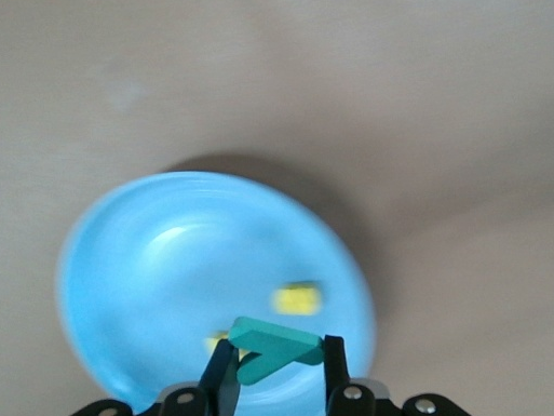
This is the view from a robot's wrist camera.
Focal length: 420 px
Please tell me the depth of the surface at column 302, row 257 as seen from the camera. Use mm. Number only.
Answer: 254
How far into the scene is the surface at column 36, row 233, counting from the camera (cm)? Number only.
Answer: 29.6
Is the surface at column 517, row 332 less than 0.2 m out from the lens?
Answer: No.
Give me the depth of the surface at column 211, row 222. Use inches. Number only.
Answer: 10.2
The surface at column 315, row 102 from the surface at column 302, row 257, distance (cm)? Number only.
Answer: 9.2
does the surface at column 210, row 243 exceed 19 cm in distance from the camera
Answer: Yes.
